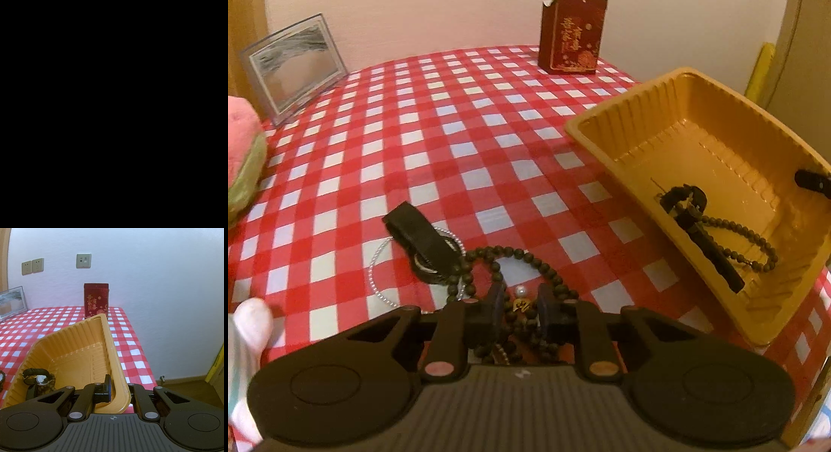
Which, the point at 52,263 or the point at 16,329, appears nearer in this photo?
the point at 16,329

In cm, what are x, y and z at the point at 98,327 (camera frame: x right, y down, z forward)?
(-2.9, -2.7, 28.4)

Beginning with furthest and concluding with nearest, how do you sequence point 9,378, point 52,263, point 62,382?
1. point 52,263
2. point 9,378
3. point 62,382

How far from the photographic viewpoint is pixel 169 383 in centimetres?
119.8

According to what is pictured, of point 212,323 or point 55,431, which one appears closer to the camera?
point 55,431

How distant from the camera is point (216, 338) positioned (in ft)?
3.148

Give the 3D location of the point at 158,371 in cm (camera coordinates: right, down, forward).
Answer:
(41.9, 28.5, 109.7)

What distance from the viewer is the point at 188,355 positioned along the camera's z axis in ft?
3.394

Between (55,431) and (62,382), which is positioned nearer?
(55,431)

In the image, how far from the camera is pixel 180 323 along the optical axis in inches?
34.10

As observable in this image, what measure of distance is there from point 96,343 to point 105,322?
0.081 metres

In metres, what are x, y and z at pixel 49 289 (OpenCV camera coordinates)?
(-0.382, -0.316, 0.687)

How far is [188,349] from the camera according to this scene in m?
0.995

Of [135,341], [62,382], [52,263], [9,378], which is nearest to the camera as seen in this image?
[62,382]

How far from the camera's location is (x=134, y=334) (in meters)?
0.479

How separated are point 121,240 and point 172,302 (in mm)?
520

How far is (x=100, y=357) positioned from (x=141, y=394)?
0.173 meters

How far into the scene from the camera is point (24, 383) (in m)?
0.180

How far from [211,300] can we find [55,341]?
1.097 metres

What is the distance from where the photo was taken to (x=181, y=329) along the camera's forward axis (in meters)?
0.894

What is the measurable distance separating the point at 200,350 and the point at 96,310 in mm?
1039

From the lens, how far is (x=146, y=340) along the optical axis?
918 millimetres

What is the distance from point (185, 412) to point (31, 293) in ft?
2.986
